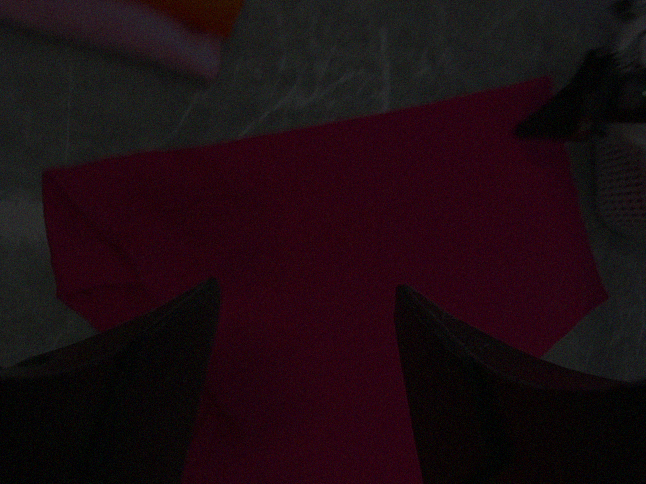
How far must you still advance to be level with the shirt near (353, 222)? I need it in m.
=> 0.179 m
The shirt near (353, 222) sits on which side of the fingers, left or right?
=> Right
